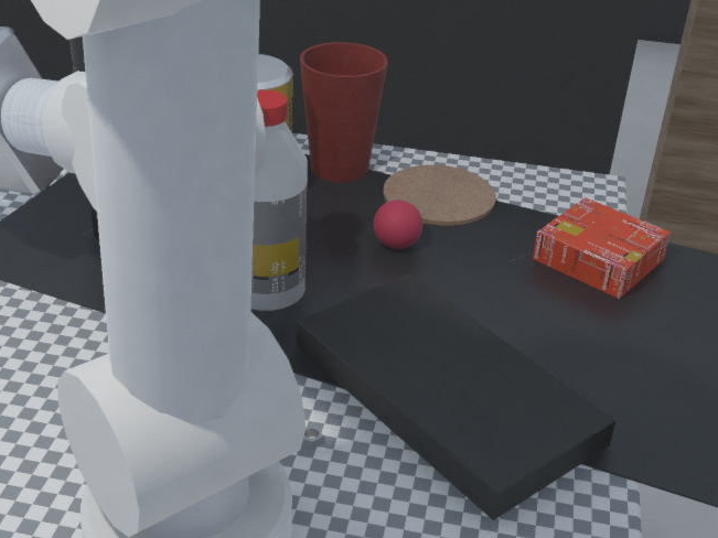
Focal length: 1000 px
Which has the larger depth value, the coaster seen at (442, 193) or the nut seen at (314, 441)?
coaster
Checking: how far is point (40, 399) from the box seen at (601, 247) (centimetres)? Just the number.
42.9
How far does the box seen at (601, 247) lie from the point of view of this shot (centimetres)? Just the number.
77.9
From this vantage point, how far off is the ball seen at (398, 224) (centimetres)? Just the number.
78.9
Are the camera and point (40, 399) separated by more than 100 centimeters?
No.
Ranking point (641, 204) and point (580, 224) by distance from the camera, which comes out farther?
point (641, 204)
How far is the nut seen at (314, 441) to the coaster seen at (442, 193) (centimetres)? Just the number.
33.0
